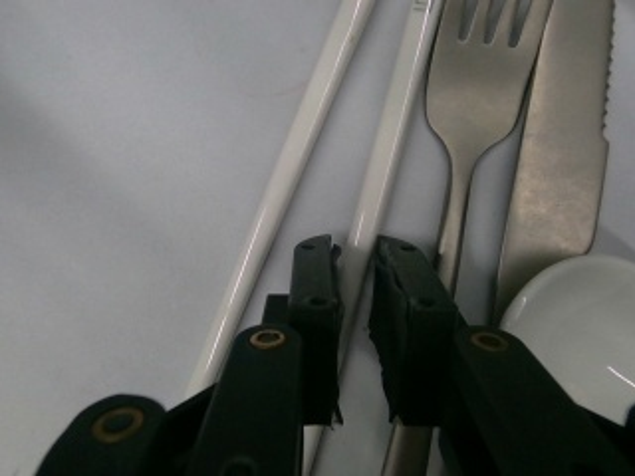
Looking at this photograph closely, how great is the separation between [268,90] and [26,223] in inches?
3.00

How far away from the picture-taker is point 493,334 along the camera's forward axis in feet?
0.22

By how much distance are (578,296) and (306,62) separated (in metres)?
0.09

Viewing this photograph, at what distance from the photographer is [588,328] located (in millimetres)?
105

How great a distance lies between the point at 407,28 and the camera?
0.11m

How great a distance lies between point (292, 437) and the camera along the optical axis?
47 millimetres

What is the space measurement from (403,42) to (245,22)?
0.133 ft

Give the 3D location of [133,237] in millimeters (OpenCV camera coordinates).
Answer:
(-49, 0, 115)

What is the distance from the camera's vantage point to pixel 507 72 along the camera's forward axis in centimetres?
10.2

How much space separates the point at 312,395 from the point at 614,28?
108 mm

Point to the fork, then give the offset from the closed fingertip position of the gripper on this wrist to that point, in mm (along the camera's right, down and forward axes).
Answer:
[475, 90], offset (31, -42, -9)

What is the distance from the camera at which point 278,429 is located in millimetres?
48

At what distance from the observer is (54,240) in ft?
0.38

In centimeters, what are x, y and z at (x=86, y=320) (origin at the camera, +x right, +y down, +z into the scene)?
(-6.4, 2.3, 11.7)

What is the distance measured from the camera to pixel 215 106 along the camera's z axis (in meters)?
0.11
